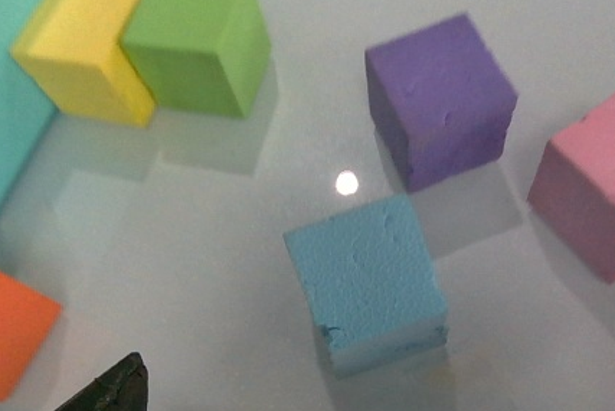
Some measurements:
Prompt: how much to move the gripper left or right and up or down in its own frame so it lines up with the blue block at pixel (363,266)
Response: 3 mm right, 58 mm down

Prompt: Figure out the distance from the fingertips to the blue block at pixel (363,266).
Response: approx. 144 mm

